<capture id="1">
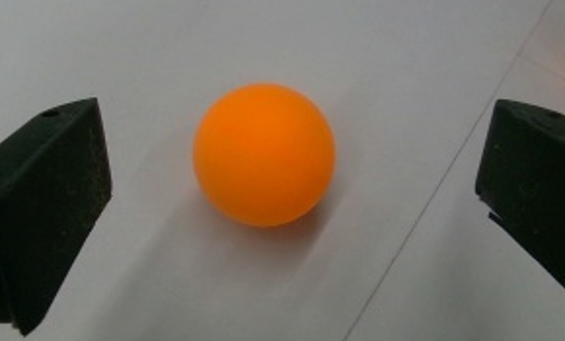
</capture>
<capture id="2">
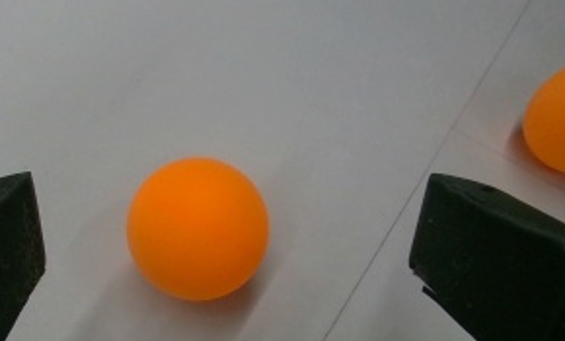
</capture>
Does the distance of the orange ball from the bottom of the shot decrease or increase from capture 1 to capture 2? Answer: Decrease.
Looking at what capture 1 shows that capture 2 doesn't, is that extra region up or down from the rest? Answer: Down.
